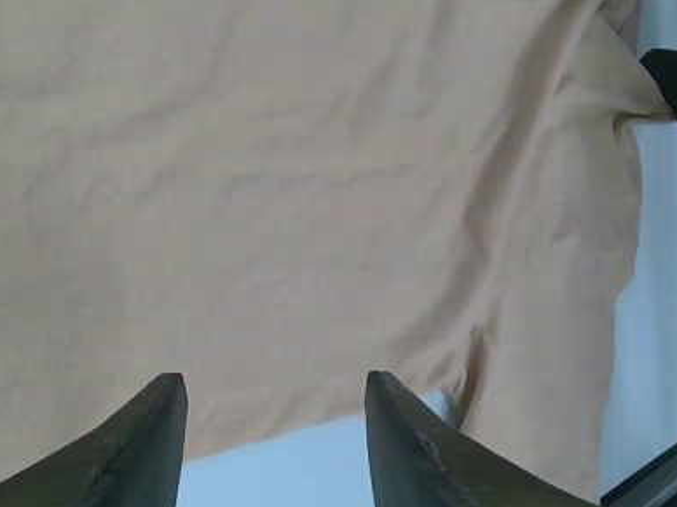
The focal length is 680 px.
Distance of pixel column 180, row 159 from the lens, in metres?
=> 0.251 metres
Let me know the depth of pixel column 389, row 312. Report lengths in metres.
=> 0.329 metres
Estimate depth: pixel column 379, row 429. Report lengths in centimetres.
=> 13.2 centimetres
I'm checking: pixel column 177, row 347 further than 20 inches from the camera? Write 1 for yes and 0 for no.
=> 0
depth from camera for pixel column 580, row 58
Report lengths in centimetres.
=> 44.1 centimetres
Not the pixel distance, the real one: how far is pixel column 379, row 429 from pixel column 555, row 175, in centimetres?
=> 33.0 centimetres
